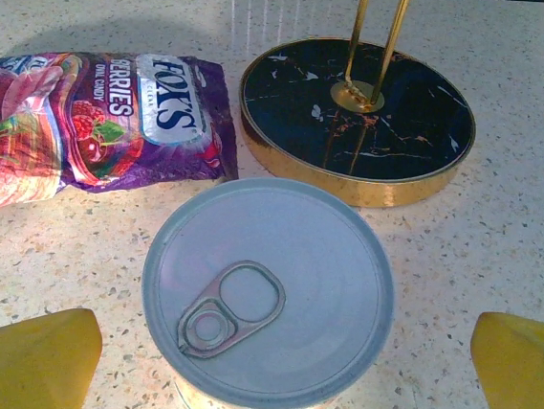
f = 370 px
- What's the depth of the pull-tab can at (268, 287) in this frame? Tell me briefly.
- Depth: 11 centimetres.
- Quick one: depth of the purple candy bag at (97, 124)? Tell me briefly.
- Estimated at 19 centimetres.
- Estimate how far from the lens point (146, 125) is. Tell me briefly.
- Maybe 19 centimetres.
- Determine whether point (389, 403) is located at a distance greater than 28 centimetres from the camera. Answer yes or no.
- no
